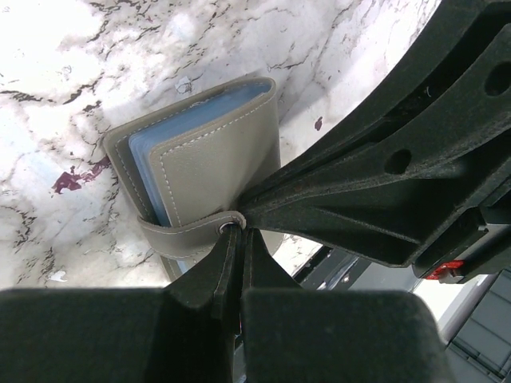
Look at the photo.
Let's figure out how wide the card holder near 185,159 is. No need to be exact.
Roughly 3 inches.
